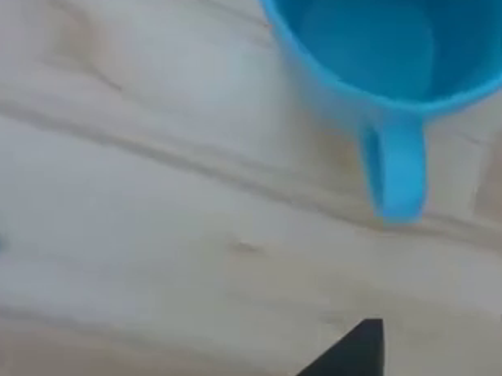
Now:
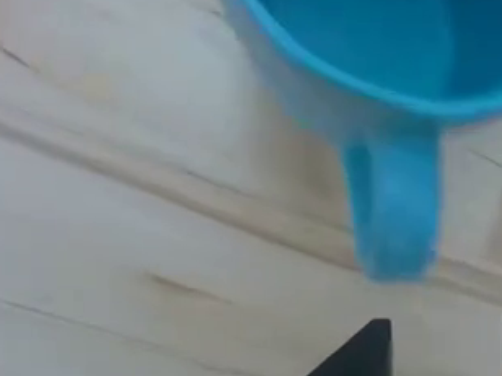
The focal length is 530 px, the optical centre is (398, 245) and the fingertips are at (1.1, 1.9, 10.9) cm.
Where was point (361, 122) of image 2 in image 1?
[369, 120]
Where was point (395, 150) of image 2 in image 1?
[394, 137]
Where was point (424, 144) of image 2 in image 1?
[414, 132]
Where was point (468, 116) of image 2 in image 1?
[445, 109]
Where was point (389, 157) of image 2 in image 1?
[391, 144]
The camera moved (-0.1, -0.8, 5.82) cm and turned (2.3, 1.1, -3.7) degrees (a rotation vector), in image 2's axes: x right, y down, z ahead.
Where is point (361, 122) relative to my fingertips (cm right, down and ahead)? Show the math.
Same point in image 1: (369, 120)
Lens distortion: small
Corrected for the turn = (369, 120) rotated by (-2.3, -1.1, 3.7) degrees = (366, 140)
Parallax in y = 140 - 122 = 18 px
Pixels from centre = 140 - 245 = -105 px
Depth = (focal length * move down - pixels from centre * move ahead) / parallax = (530 * (-0.8) - (-105) * 5.82) / 18 = (-424 - (-611.1)) / 18 = 187.1 / 18 = 10.4 cm
Right of the camera = (x - centre x) * depth / focal length = (361 - 398) * 10.4 / 530 = -0.7 cm
Down from the camera = (y - centre y) * depth / focal length = (122 - 245) * 10.4 / 530 = -2.4 cm
Offset = (right, down, depth) - fingertips = (-0.7, -2.4, 10.4) - (1.1, 1.9, 10.9) = (-1.8, -4.3, -0.5) cm
Would the fingertips close on that exact spot? no
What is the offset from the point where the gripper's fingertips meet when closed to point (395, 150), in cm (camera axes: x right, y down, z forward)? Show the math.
Same point in image 1: (394, 137)
Lens distortion: small
Corrected for the turn = (394, 137) rotated by (-2.3, -1.1, 3.7) degrees = (390, 159)
Parallax in y = 159 - 150 = 9 px, too small to triangulate
Depth by eye ≈ 10.7 cm
Right of the camera = (x - centre x) * depth / focal length = (395 - 398) * 10.7 / 530 = -0.1 cm
Down from the camera = (y - centre y) * depth / focal length = (150 - 245) * 10.7 / 530 = -1.9 cm
Offset = (right, down, depth) - fingertips = (-0.1, -1.9, 10.7) - (1.1, 1.9, 10.9) = (-1.2, -3.8, -0.2) cm
Would the fingertips close on that exact spot? no
